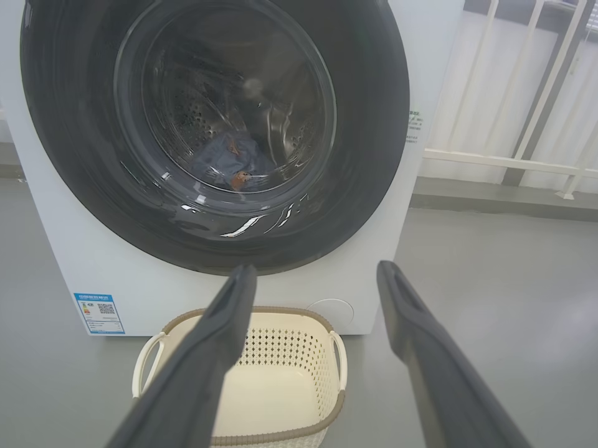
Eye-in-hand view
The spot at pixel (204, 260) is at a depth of 49 cm.
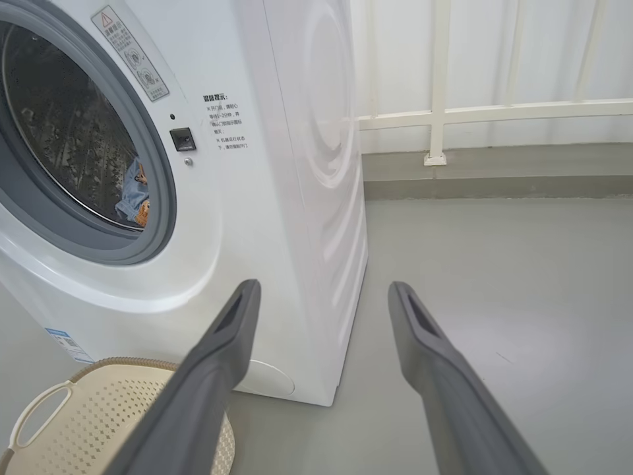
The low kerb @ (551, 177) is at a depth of 96 cm.
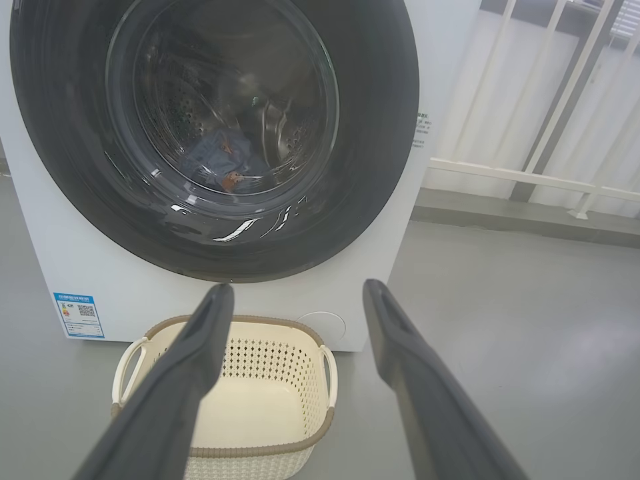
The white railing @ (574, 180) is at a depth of 145 cm.
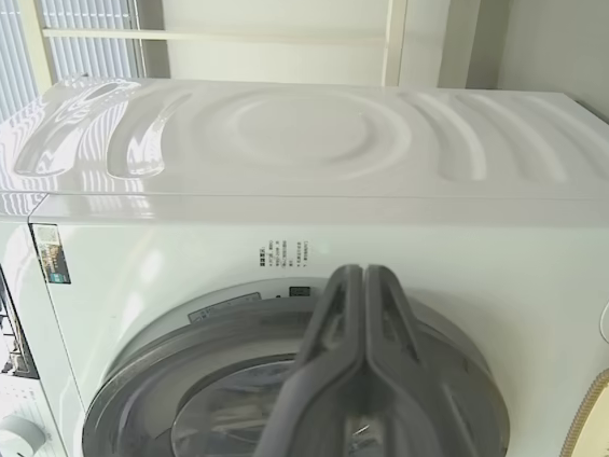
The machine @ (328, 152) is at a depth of 56 cm.
